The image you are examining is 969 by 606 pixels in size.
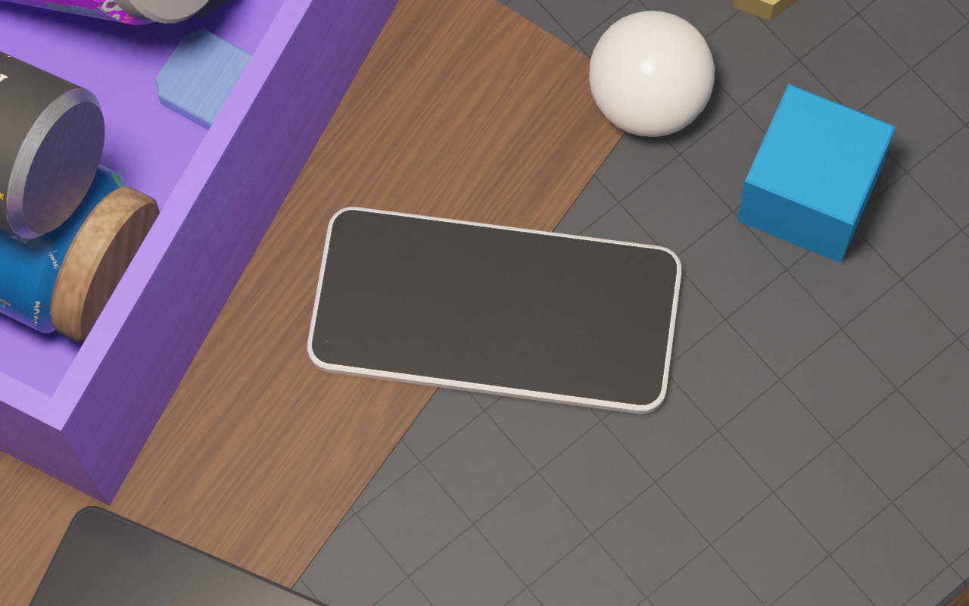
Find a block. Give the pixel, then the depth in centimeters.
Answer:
(814,173), 111.4 centimeters

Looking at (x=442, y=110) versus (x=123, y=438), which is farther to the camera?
(x=442, y=110)

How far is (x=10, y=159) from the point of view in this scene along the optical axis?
1010 millimetres

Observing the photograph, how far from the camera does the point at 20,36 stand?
3.916 feet

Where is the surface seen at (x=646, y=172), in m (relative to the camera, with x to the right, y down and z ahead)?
(0.074, -0.060, 1.170)

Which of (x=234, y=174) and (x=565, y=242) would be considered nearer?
(x=234, y=174)

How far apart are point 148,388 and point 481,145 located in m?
0.20

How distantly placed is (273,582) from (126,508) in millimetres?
76

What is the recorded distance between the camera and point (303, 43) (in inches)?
42.69

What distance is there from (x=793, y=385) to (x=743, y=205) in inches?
3.29

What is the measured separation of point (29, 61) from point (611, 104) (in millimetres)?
275

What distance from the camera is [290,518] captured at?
1119mm

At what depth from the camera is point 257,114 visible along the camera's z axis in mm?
1068

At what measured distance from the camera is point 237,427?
1.13 meters

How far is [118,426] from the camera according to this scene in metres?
1.08

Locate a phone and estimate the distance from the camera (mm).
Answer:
(496, 310), 1139 mm

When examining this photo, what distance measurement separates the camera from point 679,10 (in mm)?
1196

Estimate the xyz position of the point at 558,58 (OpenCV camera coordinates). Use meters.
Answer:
(0.034, -0.114, 1.187)
